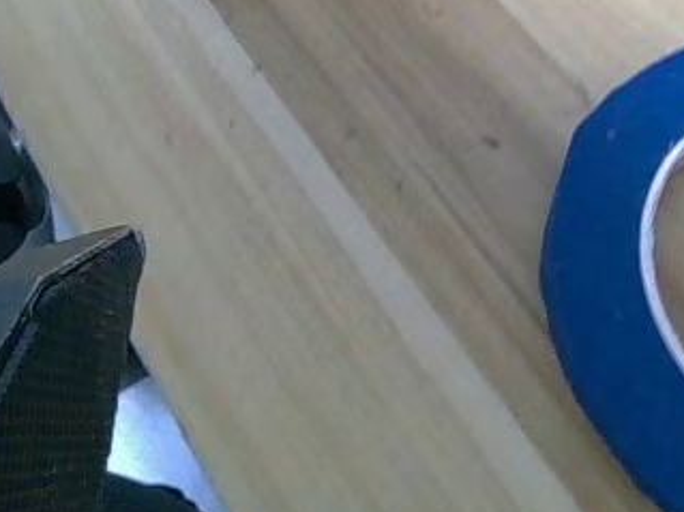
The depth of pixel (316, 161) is 188 mm.
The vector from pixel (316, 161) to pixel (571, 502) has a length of 87 mm.
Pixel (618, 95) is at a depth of 185 mm.
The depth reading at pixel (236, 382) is 169 mm.
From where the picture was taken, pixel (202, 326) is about 174 mm away.
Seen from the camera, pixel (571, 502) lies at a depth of 159 mm.
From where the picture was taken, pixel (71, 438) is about 80 mm away.
